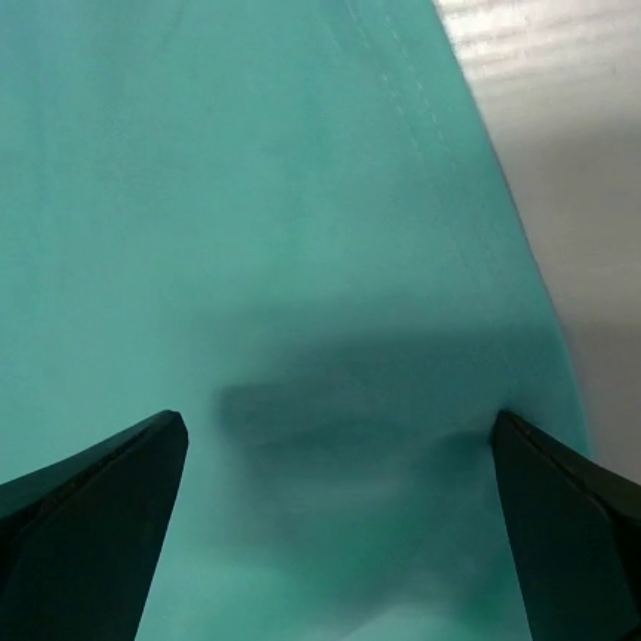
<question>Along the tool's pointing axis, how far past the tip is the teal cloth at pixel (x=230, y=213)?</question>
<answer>About 1.5 in.</answer>
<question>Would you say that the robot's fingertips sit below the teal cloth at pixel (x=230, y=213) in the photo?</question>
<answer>Yes.</answer>
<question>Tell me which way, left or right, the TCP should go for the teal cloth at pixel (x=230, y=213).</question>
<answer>Left.</answer>
